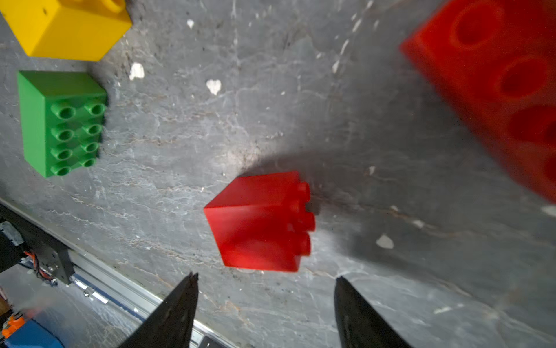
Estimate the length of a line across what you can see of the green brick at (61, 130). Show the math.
Physical size ~ 6.4 cm
Edge pixels: (61, 72), (61, 175)
Size in the image = 175 - 72 = 103 px
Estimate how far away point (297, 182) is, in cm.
9.5
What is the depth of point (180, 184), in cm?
13.3
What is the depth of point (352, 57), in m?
0.075
